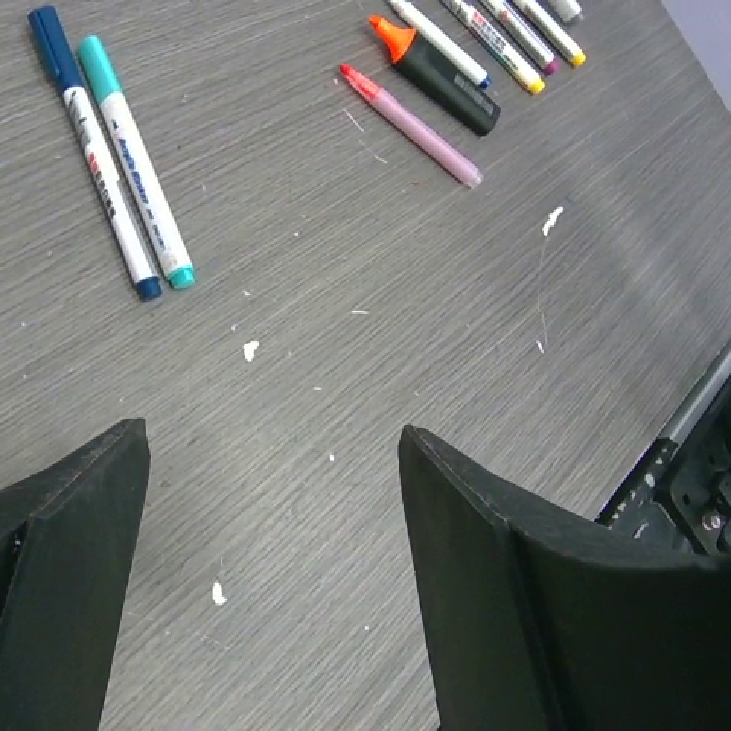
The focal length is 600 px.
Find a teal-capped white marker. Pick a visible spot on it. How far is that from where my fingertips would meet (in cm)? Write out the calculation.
Where the fingertips would meet: pixel (271, 435), depth ≈ 14.9 cm
Teal-capped white marker: pixel (143, 178), depth ≈ 26.5 cm
Ahead = object depth − fingertip depth = 26.5 − 14.9 = 11.6 cm
Right of the fingertips ≈ -5.9 cm
Down from the fingertips ≈ -10.1 cm
Straight-line distance = √(ahead² + right² + down²) = √(11.6² + (-5.9)² + (-10.1)²) = 16.5 cm
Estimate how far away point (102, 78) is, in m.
0.268
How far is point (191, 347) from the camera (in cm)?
26.5
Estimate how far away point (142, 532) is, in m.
0.239
